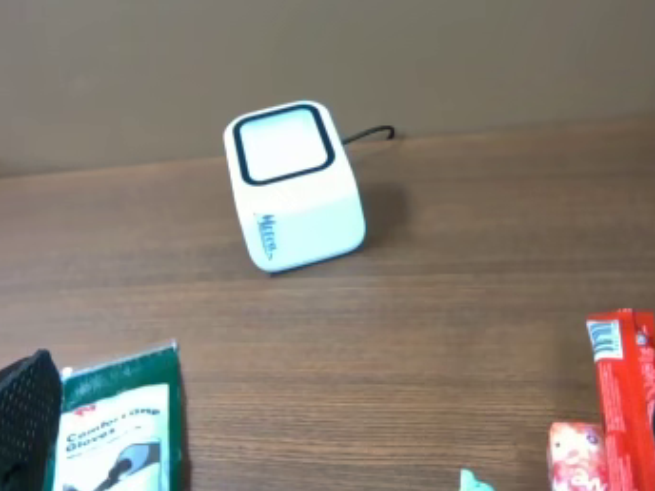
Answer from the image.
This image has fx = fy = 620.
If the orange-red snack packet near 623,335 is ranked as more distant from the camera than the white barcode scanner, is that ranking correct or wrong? wrong
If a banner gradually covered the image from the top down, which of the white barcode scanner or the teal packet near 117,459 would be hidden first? the white barcode scanner
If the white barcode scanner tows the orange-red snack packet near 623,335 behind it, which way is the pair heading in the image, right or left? left
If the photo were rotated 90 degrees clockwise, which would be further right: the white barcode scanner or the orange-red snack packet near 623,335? the white barcode scanner
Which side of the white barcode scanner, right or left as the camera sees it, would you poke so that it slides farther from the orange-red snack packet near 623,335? right
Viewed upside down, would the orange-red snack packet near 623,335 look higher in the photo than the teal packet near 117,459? no
